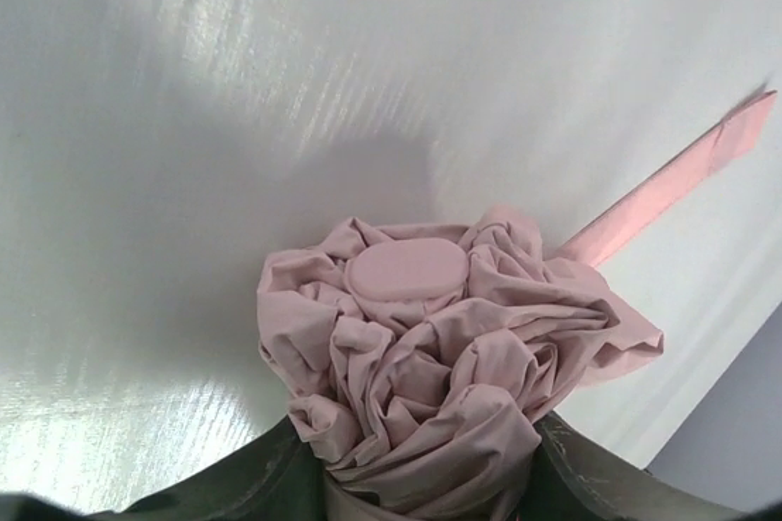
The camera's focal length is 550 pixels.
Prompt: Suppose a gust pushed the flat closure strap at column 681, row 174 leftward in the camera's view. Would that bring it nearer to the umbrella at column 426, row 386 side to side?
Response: yes

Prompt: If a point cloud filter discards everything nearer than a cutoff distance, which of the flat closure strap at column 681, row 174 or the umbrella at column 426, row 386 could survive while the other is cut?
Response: the flat closure strap

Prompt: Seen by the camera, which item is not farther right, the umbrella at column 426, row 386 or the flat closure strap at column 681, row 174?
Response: the umbrella

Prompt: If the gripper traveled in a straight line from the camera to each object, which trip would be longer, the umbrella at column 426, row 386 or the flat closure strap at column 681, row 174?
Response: the flat closure strap

